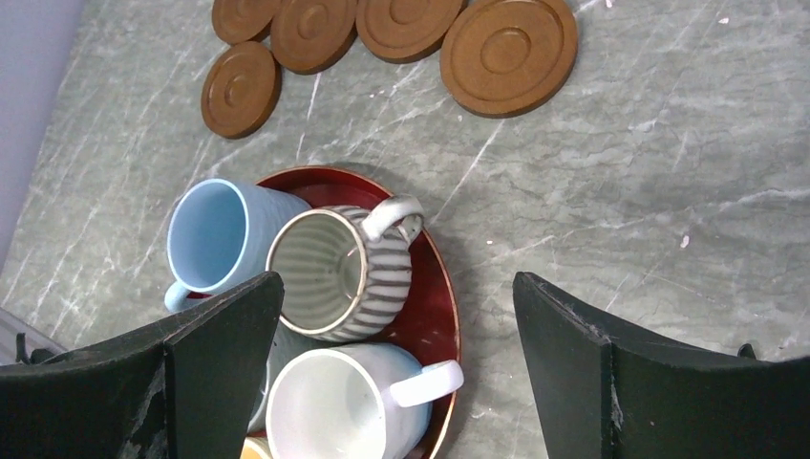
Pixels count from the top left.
> Estimate how much forward motion is left before the fingertips come level with the light blue mug at column 231, row 214.
A: 8.2 centimeters
B: 15.8 centimeters
C: 4.2 centimeters
B
> What depth would a depth sensor at the camera report for the white cup at column 355, row 391?
A: 31.1 centimeters
B: 15.3 centimeters
C: 7.5 centimeters
D: 63.4 centimeters
A
> Give the lateral move that would center the gripper on the light blue mug at column 231, row 214.
A: 15.2 centimeters to the right
B: 15.2 centimeters to the left
B
> Compute the distance from the fingertips to the ribbed grey-white mug at column 338, row 257.
A: 65.2 centimeters
B: 20.3 centimeters
C: 11.4 centimeters
D: 36.4 centimeters
B
> Would the gripper have to move left or right to meet the white cup at column 355, row 391?
A: left
B: right
A
